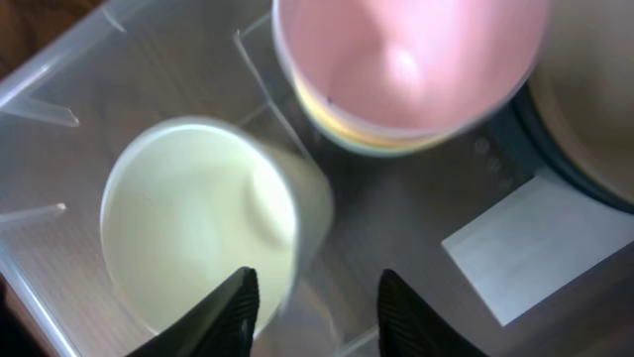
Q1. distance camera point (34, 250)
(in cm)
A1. 24

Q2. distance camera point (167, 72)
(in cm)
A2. 23

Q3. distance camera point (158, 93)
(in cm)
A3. 23

